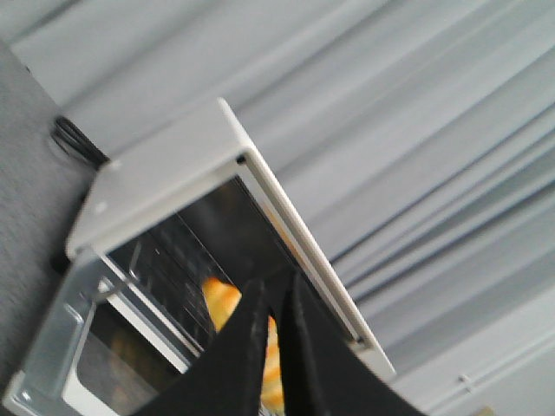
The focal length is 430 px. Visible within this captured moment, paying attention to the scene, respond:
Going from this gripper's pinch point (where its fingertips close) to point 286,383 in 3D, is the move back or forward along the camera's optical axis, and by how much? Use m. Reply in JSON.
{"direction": "back", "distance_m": 0.018}

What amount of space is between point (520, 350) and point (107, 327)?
1066 millimetres

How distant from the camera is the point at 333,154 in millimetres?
762

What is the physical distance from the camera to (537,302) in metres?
1.035

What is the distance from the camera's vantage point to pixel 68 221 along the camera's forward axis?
1.450ft

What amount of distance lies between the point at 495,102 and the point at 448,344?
1.923 feet

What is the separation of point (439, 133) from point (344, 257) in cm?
30.5

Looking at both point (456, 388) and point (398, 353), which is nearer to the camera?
point (398, 353)

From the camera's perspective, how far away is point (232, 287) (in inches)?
16.99

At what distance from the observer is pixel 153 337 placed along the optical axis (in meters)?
0.377

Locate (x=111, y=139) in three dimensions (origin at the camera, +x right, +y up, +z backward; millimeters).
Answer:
(-257, 80, -662)

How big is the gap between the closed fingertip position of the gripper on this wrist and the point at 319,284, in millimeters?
324

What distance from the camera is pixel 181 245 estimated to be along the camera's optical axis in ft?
1.828

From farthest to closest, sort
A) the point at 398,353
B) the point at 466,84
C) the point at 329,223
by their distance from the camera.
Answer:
the point at 398,353 > the point at 329,223 > the point at 466,84

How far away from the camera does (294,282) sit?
11.0 centimetres

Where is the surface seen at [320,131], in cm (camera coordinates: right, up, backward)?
(7.3, 10.3, -73.6)

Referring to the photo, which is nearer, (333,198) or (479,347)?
(333,198)

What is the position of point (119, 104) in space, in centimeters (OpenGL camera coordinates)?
(-24.0, 13.0, -64.9)

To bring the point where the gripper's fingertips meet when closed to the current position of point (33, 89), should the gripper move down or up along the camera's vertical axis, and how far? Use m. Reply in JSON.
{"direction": "up", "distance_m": 0.165}

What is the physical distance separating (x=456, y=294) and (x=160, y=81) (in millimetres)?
787

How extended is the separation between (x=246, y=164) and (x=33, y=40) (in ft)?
1.346

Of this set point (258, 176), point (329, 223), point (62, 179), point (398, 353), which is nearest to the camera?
point (258, 176)

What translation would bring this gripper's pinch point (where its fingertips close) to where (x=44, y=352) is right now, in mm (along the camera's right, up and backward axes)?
(-136, -62, -137)

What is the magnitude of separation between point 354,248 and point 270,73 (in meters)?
0.402

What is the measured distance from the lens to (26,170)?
0.430m

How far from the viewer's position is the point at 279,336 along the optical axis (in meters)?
0.112
